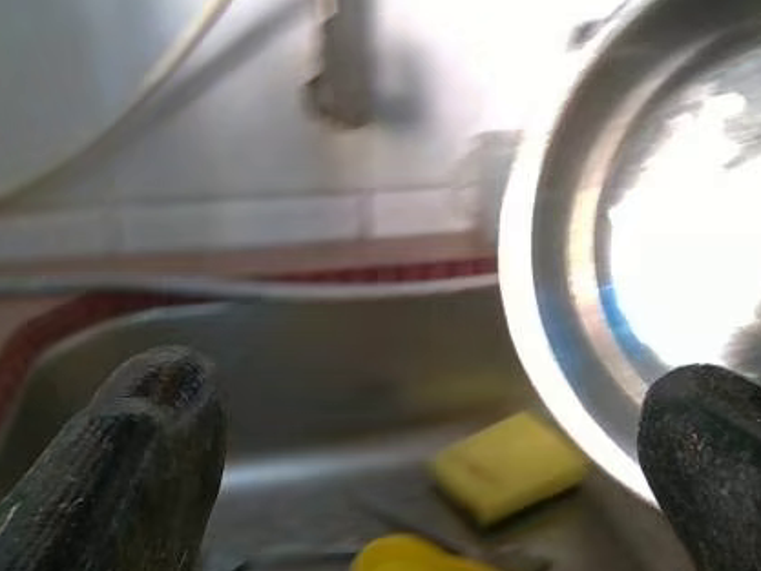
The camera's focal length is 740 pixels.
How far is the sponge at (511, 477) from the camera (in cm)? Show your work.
Actual size ≈ 7.1 cm
Endpoints: (485, 428), (530, 511)
Size in the image = √((530 - 485)² + (511 - 428)²) = 94 px
Distance = focal length · actual size / size in the image = 740 · 7.1 / 94 = 55.9 cm
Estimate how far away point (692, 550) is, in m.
0.09
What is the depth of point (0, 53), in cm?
47.7
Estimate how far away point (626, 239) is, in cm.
17.5
